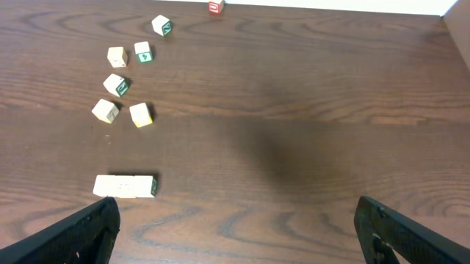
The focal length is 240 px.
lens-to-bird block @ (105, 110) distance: 445 millimetres
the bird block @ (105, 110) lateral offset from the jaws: left: 241 millimetres
